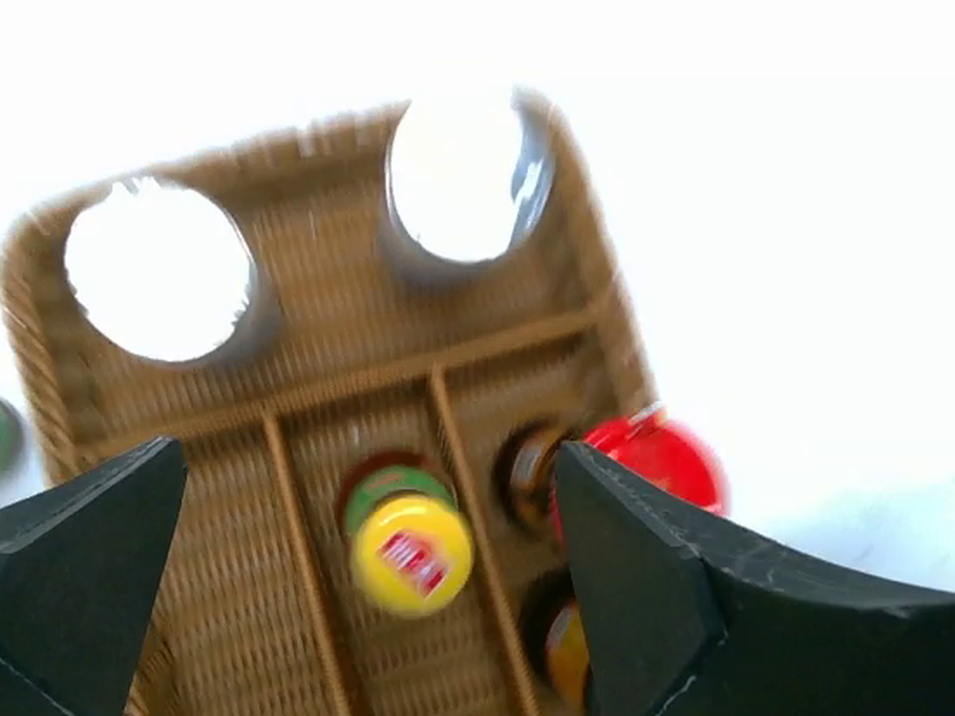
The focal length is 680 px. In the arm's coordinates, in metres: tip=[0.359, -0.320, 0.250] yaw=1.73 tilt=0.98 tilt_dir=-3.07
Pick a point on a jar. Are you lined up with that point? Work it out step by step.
Jar: at (400, 521)
Spot straight below the gripper: (329, 448)
Error right in the picture ≈ 0.014 m
Error up in the picture ≈ -0.019 m
Picture right, in the arm's axes = (cos(yaw), sin(yaw)) = (cos(1.73), sin(1.73)) = (-0.159, 0.987)
Picture up, in the arm's axes = (-sin(yaw), cos(yaw)) = (-0.987, -0.159)
Move = error right × picture right + error up × picture up = 0.014 × (-0.159, 0.987) + (-0.019) × (-0.987, -0.159) = (0.017, 0.017) m
Goal = tip + move = (0.359, -0.320) + (0.017, 0.017) = (0.376, -0.303) m
Length of the move = √(0.017² + 0.017²) = 0.024 m
Lined up (within 0.02 m)? 0.024 ≥ 0.02, so no
